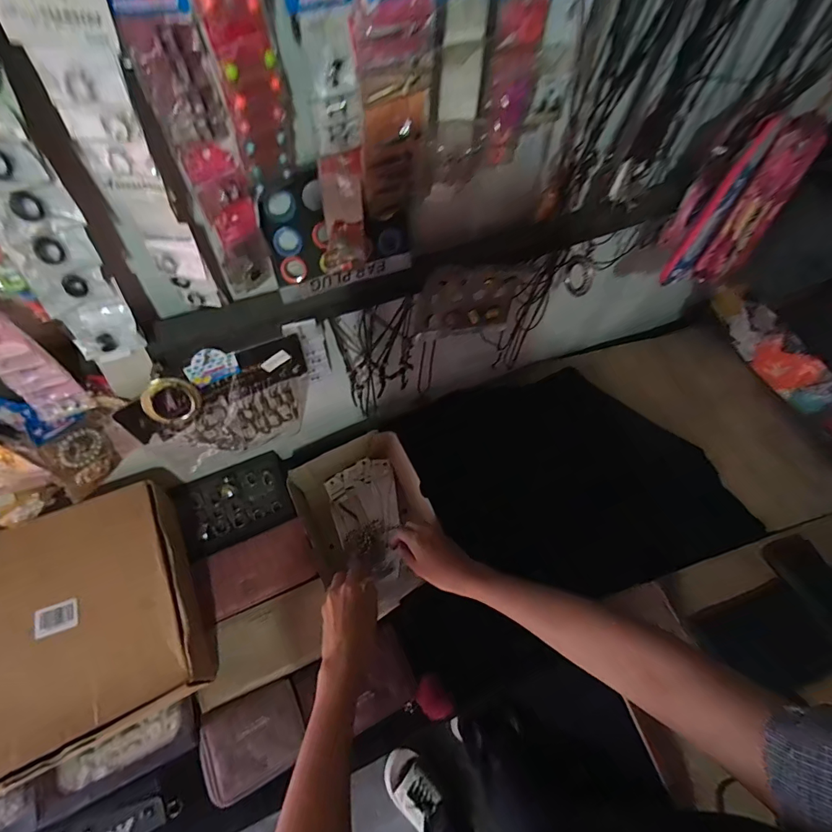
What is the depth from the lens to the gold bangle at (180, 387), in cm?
41.5
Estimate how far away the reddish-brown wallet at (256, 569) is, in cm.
60.2
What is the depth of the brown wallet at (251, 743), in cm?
50.7
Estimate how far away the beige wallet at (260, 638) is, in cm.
56.8
